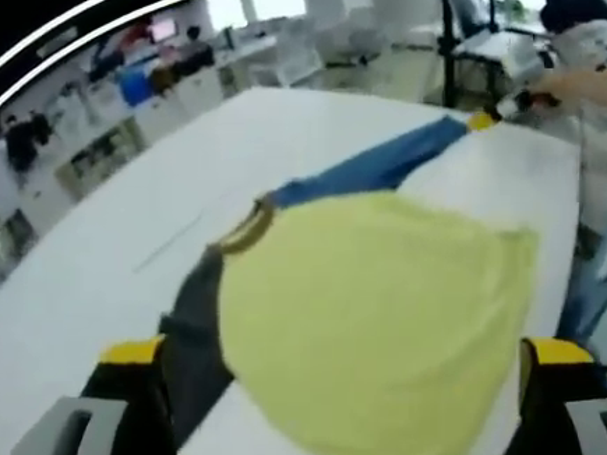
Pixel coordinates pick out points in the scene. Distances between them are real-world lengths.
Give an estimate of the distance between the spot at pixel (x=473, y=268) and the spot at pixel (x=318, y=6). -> roughly 4.574 m
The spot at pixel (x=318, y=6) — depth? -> It's about 3.478 m away.
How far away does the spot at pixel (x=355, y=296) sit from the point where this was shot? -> Roughly 0.334 m from the viewpoint.
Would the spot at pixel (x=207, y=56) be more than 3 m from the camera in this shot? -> no
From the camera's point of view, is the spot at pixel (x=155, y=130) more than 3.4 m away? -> no
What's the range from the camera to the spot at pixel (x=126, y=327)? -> About 0.387 m.
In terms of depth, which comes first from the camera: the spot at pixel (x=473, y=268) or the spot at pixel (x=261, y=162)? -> Pretty sure it's the spot at pixel (x=473, y=268).
